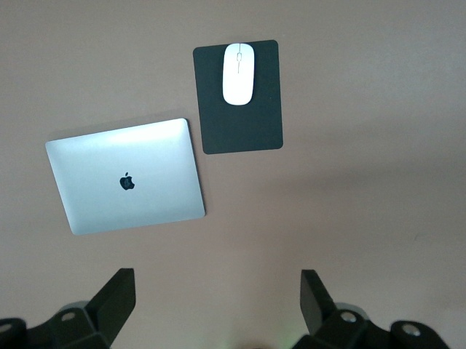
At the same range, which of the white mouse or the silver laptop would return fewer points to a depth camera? the white mouse
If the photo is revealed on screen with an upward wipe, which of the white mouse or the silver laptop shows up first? the silver laptop
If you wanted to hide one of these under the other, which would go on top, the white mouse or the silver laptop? the silver laptop
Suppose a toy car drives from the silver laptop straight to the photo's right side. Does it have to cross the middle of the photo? yes
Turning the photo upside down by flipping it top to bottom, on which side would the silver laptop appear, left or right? left
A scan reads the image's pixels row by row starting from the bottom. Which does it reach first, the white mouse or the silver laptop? the silver laptop
